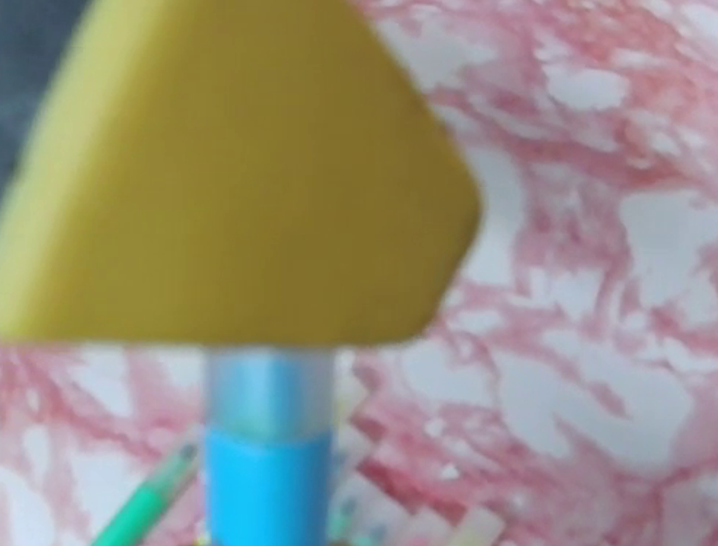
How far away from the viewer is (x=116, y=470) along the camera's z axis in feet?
0.820

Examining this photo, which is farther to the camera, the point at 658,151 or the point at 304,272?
the point at 658,151

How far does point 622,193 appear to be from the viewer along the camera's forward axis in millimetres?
270

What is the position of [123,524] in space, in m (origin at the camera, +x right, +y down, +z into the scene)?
(-0.095, 0.105, 0.224)

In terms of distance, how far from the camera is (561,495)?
21.0cm

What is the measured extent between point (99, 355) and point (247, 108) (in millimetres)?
282

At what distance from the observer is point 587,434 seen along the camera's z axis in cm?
21.9

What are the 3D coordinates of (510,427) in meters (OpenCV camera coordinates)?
(0.060, 0.059, 0.228)

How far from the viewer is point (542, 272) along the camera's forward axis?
0.259 m

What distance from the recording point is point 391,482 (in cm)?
22.7

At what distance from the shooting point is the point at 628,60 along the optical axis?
31.2cm

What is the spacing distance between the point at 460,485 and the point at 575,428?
51 mm

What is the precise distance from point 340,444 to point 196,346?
0.201 metres

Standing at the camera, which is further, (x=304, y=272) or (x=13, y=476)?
(x=13, y=476)

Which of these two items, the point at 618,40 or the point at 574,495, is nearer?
the point at 574,495

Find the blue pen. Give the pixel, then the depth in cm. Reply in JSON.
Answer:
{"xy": [269, 516], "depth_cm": 6.0}

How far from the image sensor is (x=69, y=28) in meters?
0.030

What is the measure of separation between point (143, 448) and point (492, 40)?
295mm
